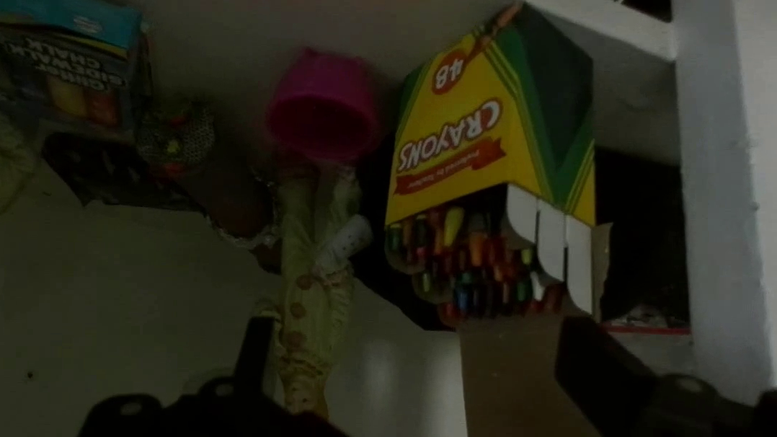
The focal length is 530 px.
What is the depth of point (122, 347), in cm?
51.0
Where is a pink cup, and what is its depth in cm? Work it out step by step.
Location: (323, 123)
Edge pixels: (315, 159), (337, 55)
Size in pixels = sqrt((337 - 315)^2 + (159 - 55)^2) = 106 px
Physical size: about 6.0 cm
Depth = focal length * physical size / size in pixels = 530 * 6.0 / 106 = 30.0 cm
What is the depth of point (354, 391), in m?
0.57
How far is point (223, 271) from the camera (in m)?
0.55
